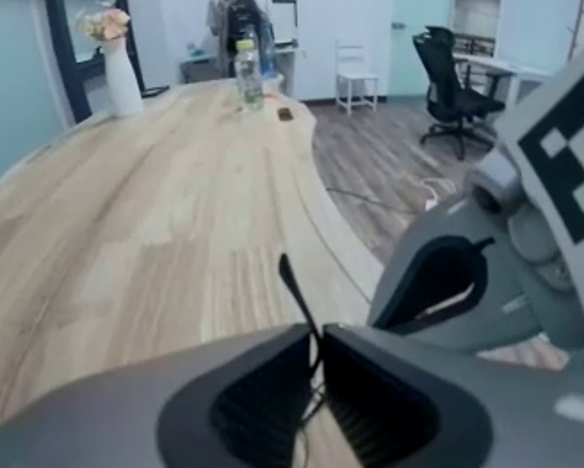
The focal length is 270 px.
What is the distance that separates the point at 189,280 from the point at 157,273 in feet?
0.124

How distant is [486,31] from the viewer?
2519 mm

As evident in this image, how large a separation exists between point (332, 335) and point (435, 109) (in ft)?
8.446

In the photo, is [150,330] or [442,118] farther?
[442,118]

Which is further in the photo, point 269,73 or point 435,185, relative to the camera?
point 435,185

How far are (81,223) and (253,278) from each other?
0.270 meters

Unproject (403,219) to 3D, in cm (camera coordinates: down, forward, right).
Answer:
(-7.6, 151.6, 65.8)

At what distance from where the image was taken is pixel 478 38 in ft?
8.628

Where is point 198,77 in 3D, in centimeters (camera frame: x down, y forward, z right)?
(-163.4, 250.3, -102.3)

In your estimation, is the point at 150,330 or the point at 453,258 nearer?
the point at 453,258

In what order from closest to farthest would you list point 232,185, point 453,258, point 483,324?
point 483,324 < point 453,258 < point 232,185

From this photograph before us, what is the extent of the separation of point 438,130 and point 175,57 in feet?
9.057

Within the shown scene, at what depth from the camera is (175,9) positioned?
2064mm

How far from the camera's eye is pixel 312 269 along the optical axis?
0.817ft

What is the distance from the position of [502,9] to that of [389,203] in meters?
2.843

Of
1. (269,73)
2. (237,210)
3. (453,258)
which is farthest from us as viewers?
(269,73)

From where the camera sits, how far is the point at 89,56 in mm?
1327

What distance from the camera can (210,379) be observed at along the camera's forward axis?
0.068 m

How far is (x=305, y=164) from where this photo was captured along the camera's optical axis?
0.410 meters

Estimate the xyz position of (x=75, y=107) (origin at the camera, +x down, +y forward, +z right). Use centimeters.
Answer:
(-63.6, 114.6, -118.0)

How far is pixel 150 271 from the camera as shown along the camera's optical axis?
256 millimetres

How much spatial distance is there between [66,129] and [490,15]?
4693 millimetres

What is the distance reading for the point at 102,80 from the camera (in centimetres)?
152.8
